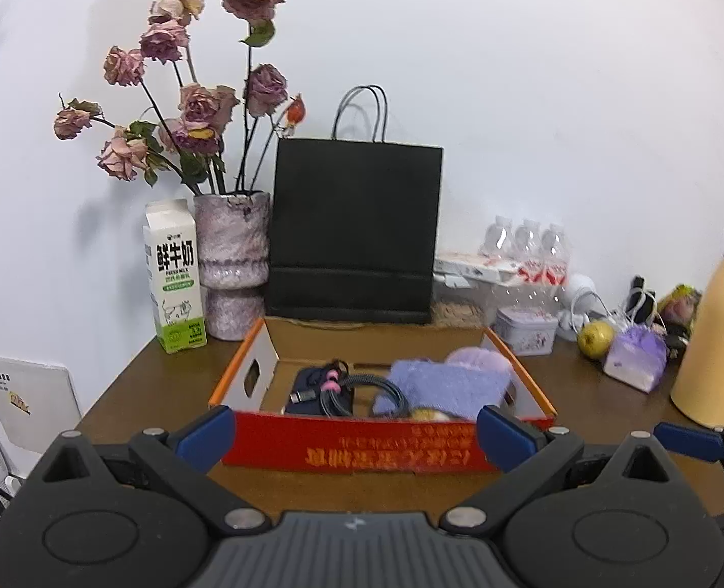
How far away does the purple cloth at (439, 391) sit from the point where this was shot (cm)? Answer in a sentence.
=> Looking through the camera, the purple cloth at (439, 391) is about 37.5 cm away.
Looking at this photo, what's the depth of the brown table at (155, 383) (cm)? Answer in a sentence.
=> The brown table at (155, 383) is at a depth of 45.4 cm.
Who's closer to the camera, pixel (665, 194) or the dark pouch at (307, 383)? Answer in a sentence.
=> Weighing pixel (665, 194) against the dark pouch at (307, 383) for camera distance, the nearer is the dark pouch at (307, 383).
